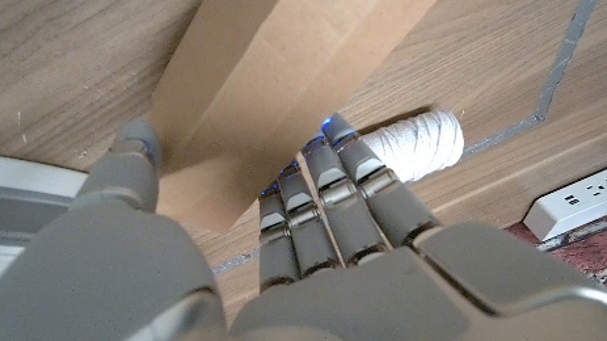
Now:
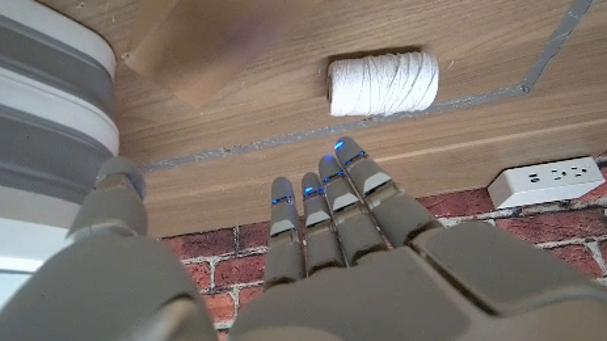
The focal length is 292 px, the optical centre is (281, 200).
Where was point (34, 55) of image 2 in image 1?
[35, 219]
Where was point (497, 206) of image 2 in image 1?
[542, 238]
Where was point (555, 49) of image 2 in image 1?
[559, 75]
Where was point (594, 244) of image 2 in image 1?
out of view
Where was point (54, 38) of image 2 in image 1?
[57, 195]
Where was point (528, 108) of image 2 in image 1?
[547, 134]
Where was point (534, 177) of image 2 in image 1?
[571, 199]
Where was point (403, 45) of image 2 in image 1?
[411, 109]
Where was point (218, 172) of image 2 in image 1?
[239, 280]
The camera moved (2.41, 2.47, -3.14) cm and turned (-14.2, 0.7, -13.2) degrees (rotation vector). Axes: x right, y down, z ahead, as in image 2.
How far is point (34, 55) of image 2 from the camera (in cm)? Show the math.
In image 1: (35, 219)
Lens distortion: small, but non-square pixels can throw off triangulation
Depth ≈ 20.5 cm
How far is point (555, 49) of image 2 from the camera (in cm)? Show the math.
In image 1: (559, 75)
Lens distortion: small, but non-square pixels can throw off triangulation
Depth ≈ 30.6 cm
